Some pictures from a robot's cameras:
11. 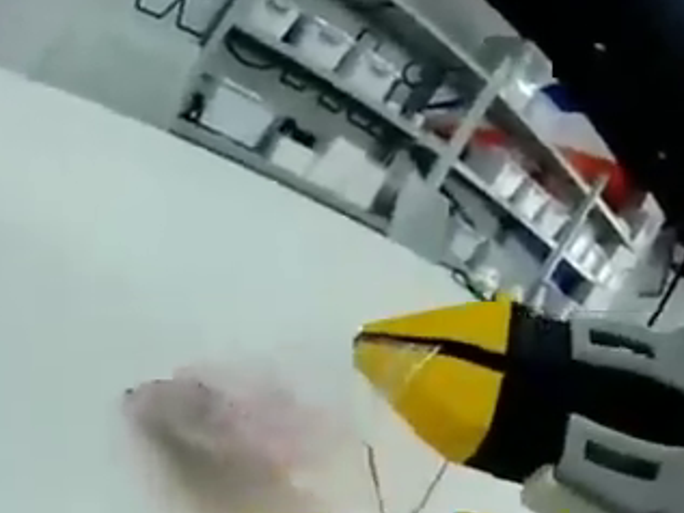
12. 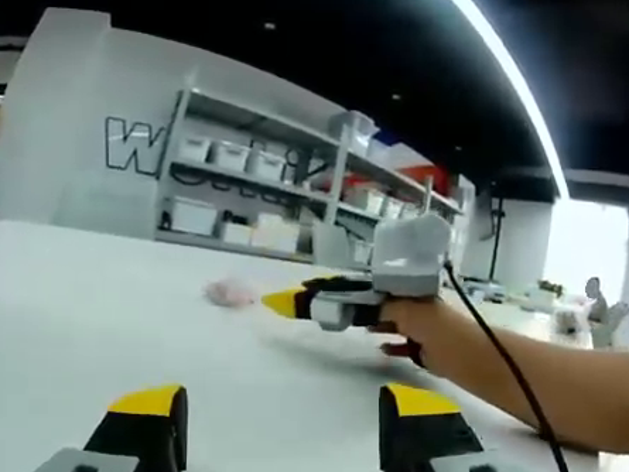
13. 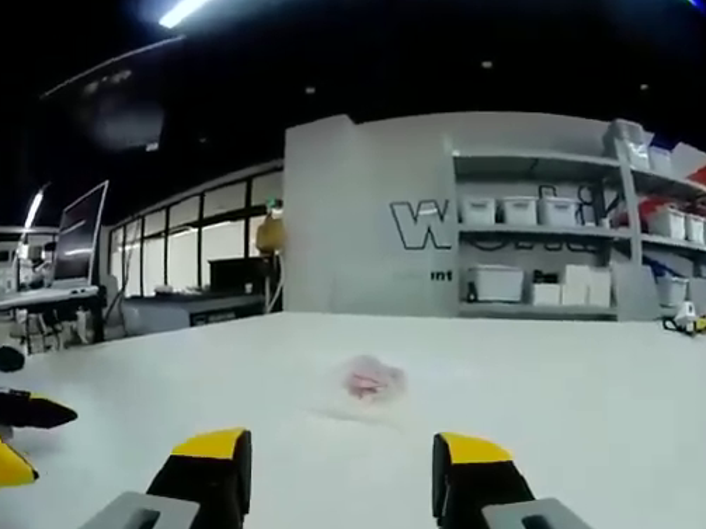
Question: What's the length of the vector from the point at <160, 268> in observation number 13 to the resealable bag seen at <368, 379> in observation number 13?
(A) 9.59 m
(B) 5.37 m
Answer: (B)

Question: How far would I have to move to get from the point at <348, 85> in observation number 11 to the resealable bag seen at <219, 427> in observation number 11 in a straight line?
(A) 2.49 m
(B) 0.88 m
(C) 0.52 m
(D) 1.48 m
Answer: (A)

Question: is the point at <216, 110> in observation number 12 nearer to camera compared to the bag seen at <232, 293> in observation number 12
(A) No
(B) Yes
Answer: (A)

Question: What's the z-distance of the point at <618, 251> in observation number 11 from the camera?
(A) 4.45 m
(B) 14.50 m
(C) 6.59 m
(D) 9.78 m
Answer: (A)

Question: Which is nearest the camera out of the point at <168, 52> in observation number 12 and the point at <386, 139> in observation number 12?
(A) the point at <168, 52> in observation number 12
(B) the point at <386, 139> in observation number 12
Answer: (A)

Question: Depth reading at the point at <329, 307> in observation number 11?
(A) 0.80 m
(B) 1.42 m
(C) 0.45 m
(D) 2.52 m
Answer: (C)

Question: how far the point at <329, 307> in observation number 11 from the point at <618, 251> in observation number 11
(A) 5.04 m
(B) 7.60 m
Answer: (A)

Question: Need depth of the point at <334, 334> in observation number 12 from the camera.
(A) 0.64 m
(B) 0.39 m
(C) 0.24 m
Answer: (B)

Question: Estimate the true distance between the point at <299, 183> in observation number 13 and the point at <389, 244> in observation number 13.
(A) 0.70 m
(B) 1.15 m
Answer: (B)

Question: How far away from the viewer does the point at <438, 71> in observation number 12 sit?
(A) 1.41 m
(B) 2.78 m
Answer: (B)

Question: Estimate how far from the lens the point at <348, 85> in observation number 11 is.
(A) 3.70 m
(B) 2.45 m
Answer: (B)

